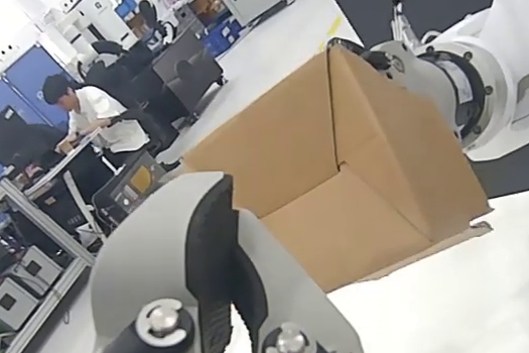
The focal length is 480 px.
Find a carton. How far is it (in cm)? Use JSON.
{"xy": [349, 175], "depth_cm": 16.5}
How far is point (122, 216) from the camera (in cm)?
314.4
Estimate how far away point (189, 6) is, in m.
6.06
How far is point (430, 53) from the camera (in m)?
0.30
